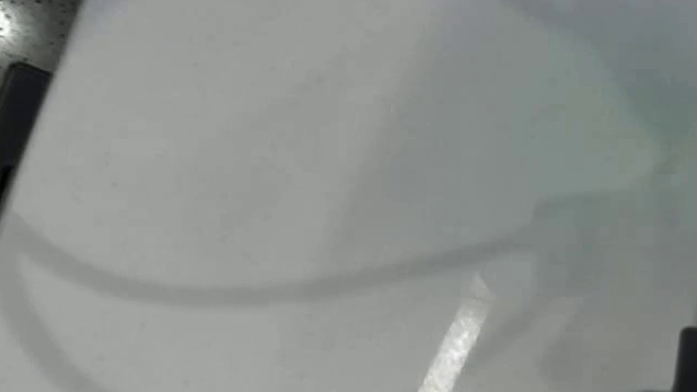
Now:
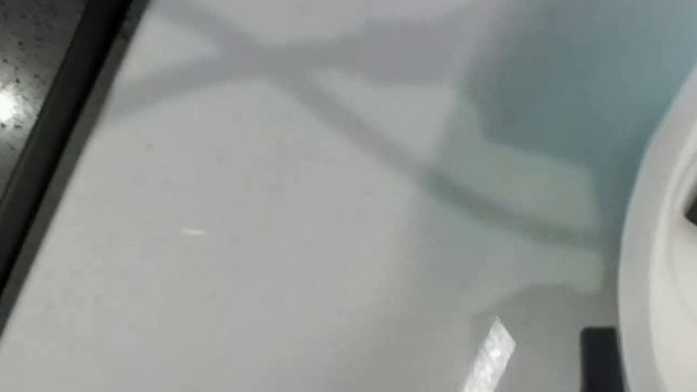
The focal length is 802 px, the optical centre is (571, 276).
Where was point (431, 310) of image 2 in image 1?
out of view
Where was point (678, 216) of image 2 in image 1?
out of view
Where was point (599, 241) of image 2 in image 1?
out of view
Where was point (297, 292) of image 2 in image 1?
out of view
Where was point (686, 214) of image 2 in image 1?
out of view
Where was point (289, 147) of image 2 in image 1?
out of view
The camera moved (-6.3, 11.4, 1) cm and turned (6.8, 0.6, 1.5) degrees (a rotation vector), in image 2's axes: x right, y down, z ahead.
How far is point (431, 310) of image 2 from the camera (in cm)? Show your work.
Match in image 1: out of view, so can't triangulate
Estimated depth ≈ 20.9 cm
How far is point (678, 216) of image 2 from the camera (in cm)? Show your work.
Match in image 1: out of view, so can't triangulate
Estimated depth ≈ 23.0 cm
